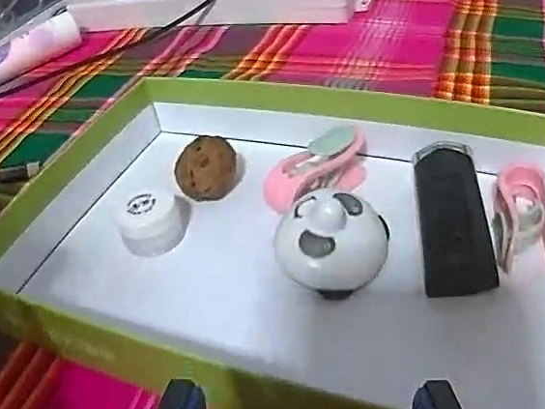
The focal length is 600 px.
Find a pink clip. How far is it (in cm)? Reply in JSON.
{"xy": [528, 218], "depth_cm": 21.1}
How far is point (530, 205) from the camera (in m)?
0.216
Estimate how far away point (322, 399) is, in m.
0.149
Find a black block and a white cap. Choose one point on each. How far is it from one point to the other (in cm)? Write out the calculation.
Black block: at (455, 222), depth ≈ 20.7 cm
White cap: at (149, 222), depth ≈ 23.3 cm
Gap across the image ≈ 11.6 cm
Depth gap = 23.3 - 20.7 = 2.6 cm
Distance = sqrt(gap across the image^2 + depth gap^2) = sqrt(11.6^2 + 2.6^2) = 11.9 cm
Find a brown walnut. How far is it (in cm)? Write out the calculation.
Location: (207, 167)
Edges: (185, 147), (230, 193)
Span in pixels = sqrt((230 - 185)^2 + (193 - 147)^2) = 64 px
Physical span ≈ 2.9 cm
Depth = focal length * physical span / span in pixels = 600 * 2.9 / 64 = 27.2 cm
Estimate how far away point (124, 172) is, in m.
0.291
